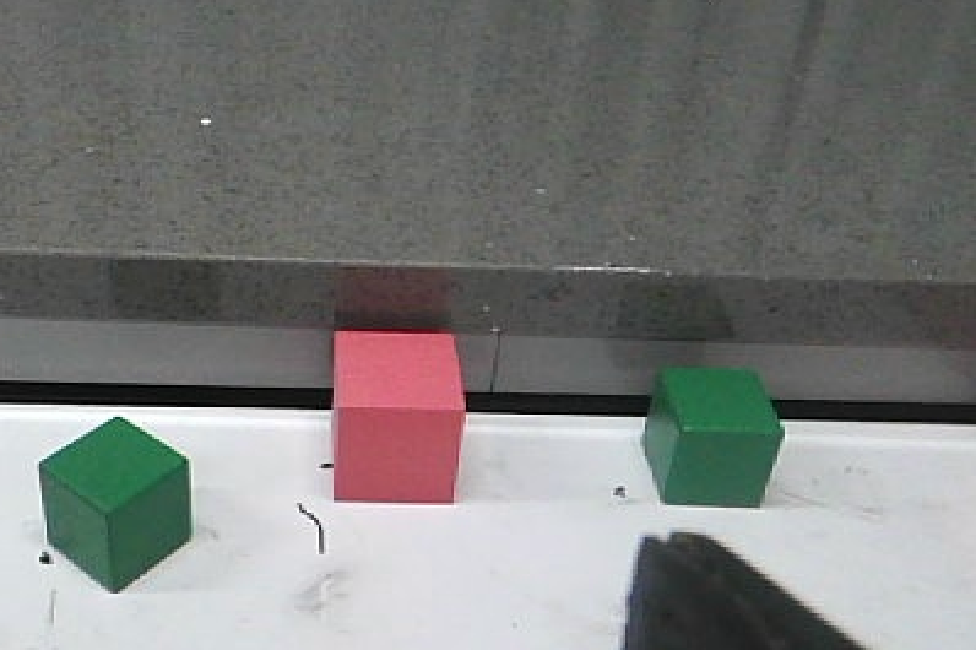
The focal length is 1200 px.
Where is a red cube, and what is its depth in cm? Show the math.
Pixel: (398, 415)
Opposite edges: (399, 332), (399, 501)
Size in the image = 501 - 332 = 169 px
True size ≈ 8.2 cm
Distance from the camera = focal length · true size / size in the image = 1200 · 8.2 / 169 = 58.2 cm
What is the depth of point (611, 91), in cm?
76.3
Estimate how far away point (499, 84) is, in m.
0.77
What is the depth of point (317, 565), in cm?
54.8
